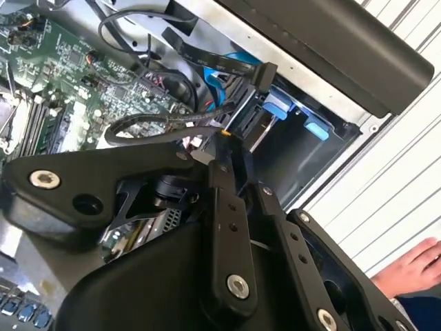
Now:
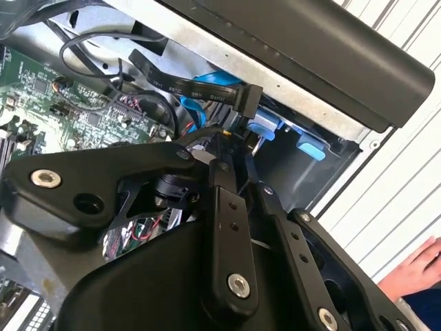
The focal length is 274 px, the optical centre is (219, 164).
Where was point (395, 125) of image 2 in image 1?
[393, 112]
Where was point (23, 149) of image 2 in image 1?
[54, 115]
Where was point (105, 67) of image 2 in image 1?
[135, 44]
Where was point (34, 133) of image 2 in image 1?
[65, 101]
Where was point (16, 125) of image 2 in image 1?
[49, 92]
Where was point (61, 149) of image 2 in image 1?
[86, 121]
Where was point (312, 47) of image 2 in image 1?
[324, 36]
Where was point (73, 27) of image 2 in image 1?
[113, 4]
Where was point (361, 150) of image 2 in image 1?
[361, 133]
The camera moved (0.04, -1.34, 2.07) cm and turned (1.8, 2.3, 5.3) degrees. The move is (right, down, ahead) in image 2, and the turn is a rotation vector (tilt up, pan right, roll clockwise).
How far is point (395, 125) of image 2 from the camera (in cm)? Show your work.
Same point in image 1: (393, 112)
Lens distortion: small
Without the rotation = (393, 112) rotated by (-1.8, -2.3, -5.3) degrees = (372, 107)
Parallax in x = 372 − 395 = -23 px
Pixels from centre = 372 − 219 = 153 px
Depth = (focal length × move right − pixels from centre × move ahead) ÷ parallax = (274 × 0.04 − 153 × 2.07) ÷ (-23) = (10.96 − 316.71) ÷ (-23) = -305.75 ÷ (-23) = 13.3 cm
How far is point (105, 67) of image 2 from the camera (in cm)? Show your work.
Same point in image 1: (135, 44)
Lens distortion: small
Without the rotation = (135, 44) rotated by (-1.8, -2.3, -5.3) degrees = (114, 61)
Parallax in x = 114 − 105 = 9 px, too small to triangulate
Depth by eye ≈ 28.4 cm
